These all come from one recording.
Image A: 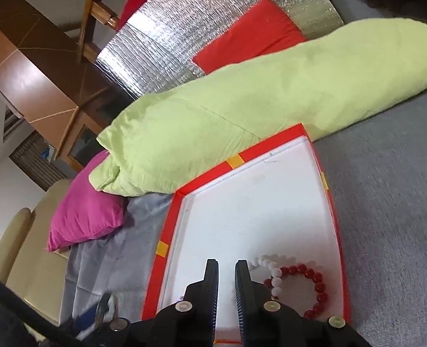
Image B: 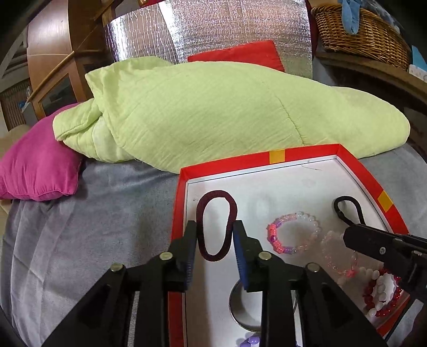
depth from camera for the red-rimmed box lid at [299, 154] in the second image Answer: 220mm.
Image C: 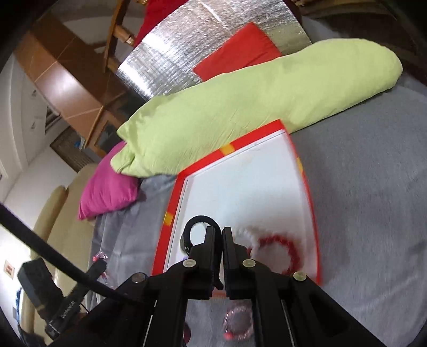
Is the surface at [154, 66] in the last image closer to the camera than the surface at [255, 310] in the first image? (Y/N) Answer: N.
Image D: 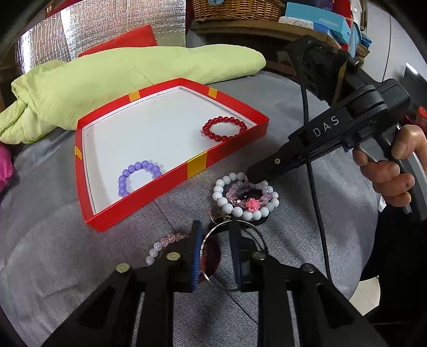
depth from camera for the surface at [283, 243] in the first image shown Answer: 202mm.
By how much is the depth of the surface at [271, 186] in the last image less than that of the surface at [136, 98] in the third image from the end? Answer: 29mm.
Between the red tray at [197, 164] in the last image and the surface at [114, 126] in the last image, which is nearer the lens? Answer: The red tray at [197, 164] in the last image.
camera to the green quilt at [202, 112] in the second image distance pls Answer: 200mm.
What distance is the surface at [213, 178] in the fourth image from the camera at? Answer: 186mm.
